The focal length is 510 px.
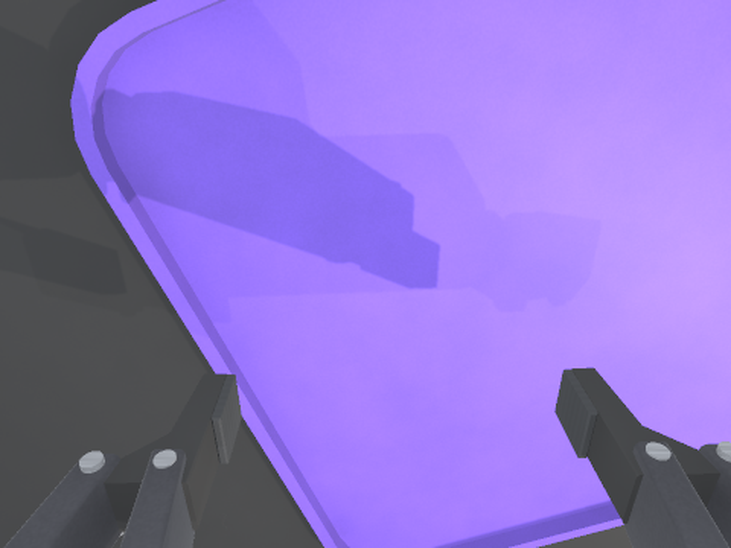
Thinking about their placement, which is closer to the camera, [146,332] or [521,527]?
[146,332]

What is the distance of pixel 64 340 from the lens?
0.176m

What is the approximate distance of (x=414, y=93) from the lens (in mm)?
141

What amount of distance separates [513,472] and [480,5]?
0.577 ft

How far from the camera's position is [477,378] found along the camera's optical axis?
189 mm

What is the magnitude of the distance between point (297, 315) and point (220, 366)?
31mm

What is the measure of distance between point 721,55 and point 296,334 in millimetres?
151

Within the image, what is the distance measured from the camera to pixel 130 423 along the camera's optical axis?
0.194 meters

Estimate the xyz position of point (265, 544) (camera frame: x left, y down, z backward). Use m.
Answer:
(0.046, 0.123, -0.231)

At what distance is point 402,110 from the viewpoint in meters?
0.143

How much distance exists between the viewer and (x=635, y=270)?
0.561 feet

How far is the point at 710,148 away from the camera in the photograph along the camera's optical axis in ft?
0.502

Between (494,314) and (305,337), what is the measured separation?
66 millimetres

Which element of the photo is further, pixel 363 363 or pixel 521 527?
pixel 521 527

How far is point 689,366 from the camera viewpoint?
191 millimetres

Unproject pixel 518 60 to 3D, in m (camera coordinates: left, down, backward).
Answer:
(-0.042, -0.058, -0.139)

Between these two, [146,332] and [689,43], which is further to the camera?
[146,332]

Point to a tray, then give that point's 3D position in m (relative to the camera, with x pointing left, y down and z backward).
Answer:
(489, 238), at (-0.039, -0.011, -0.163)
